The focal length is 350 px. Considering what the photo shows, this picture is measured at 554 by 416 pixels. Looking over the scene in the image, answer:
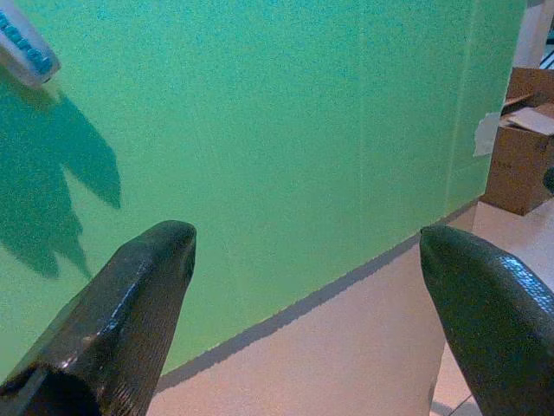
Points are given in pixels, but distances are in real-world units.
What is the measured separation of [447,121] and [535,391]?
0.272m

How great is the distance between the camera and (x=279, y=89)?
19.9 centimetres

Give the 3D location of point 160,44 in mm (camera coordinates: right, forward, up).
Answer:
(-54, 158, 73)

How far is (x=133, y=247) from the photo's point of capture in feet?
0.251

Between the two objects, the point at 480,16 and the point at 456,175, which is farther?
the point at 456,175

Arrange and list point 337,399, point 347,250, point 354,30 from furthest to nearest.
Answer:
1. point 337,399
2. point 347,250
3. point 354,30

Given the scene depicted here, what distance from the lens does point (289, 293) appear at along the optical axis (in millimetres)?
274

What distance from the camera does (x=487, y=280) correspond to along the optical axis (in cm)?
7.2

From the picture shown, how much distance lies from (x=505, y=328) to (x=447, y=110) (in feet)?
0.856

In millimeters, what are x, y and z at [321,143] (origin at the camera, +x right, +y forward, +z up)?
(27, 230, 42)

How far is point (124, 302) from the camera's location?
0.062 metres

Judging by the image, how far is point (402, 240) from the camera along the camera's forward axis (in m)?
0.330

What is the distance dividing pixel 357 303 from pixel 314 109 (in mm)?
201

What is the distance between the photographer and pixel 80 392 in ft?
0.177

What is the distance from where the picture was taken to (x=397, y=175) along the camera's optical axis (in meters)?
0.286

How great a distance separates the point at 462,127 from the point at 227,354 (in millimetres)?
275

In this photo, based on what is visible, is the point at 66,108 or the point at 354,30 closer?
the point at 66,108

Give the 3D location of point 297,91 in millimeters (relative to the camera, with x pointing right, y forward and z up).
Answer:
(10, 205, 68)

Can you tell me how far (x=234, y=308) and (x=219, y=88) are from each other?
0.486 ft

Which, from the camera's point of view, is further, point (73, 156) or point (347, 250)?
point (347, 250)

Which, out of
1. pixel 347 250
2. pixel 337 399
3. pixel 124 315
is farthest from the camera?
pixel 337 399

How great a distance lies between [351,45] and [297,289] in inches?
6.98

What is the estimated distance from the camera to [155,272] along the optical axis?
7.1cm
